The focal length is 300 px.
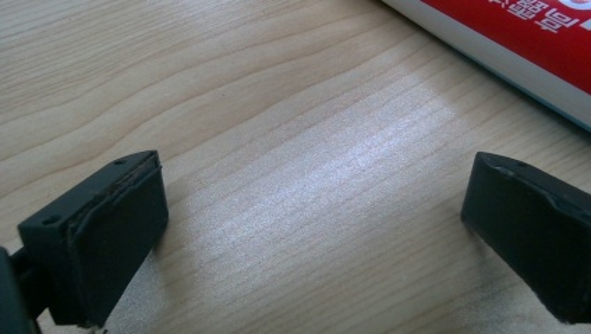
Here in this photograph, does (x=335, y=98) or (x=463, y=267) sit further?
(x=335, y=98)

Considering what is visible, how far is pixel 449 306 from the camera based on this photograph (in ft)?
0.29

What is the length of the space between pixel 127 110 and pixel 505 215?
0.12 m

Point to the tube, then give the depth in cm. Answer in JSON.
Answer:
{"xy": [515, 35], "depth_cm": 10.2}

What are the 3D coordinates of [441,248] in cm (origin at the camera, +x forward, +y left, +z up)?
(9.6, -4.6, -2.6)

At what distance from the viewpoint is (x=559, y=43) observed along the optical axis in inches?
3.75

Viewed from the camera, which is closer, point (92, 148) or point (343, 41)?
point (92, 148)

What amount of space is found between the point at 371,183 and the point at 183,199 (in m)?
0.06

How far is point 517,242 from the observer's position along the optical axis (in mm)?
65

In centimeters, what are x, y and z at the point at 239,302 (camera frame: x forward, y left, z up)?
(8.8, 1.7, -4.0)

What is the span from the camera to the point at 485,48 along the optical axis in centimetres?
11.0

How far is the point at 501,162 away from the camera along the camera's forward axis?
7.2cm

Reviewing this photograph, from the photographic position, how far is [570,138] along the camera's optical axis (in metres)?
0.11

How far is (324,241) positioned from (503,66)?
0.09 metres

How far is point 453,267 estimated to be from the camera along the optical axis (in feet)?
0.31

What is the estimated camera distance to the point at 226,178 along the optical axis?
10.3 centimetres

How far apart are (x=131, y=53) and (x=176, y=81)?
0.080ft

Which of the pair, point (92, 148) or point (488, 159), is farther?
point (92, 148)
